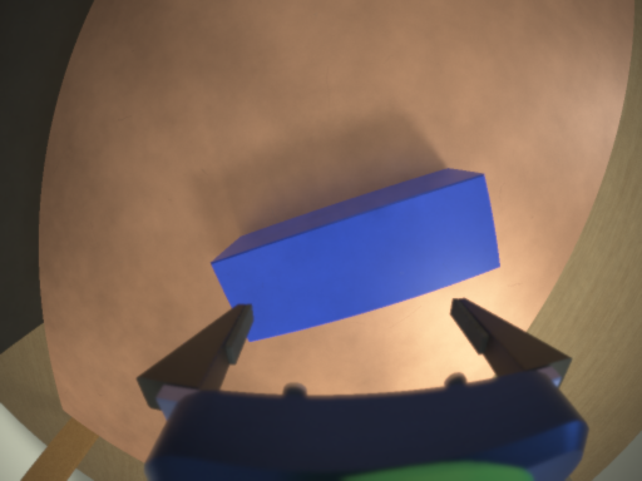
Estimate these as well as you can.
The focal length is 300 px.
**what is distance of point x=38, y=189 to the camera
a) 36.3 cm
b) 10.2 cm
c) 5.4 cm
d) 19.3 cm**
a

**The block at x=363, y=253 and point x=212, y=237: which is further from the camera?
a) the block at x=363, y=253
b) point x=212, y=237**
b

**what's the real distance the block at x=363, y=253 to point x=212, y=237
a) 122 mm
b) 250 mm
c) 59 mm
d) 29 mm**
a

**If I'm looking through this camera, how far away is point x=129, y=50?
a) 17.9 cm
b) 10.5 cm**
a

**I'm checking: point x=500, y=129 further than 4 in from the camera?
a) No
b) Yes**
b

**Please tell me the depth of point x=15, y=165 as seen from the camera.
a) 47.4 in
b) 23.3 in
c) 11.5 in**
c

